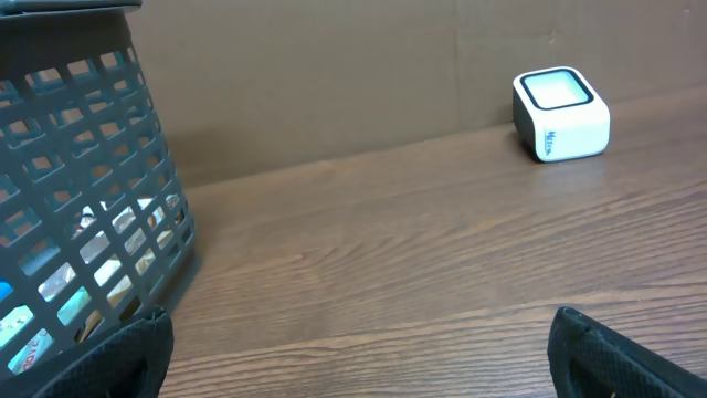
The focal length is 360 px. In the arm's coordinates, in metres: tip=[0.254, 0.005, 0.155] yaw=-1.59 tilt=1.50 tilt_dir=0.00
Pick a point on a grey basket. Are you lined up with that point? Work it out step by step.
Grey basket: pixel (86, 158)
Going straight down, the gripper lands: below the image
Error right in the image: about -0.203 m
Error up in the image: about 0.179 m
Image right, in the arm's axes = (cos(yaw), sin(yaw)) = (cos(-1.59), sin(-1.59)) = (-0.019, -1.000)
Image up, in the arm's axes = (-sin(yaw), cos(yaw)) = (1.000, -0.019)
Move = error right * image right + error up * image up = -0.203 * (-0.019, -1.000) + 0.179 * (1.000, -0.019) = (0.183, 0.200) m
New position = tip + move = (0.254, 0.005) + (0.183, 0.200) = (0.437, 0.205) m
Length of the move = sqrt(0.183^2 + 0.200^2) = 0.271 m
Lined up (within 0.02 m)? 0.271 >= 0.02, so no
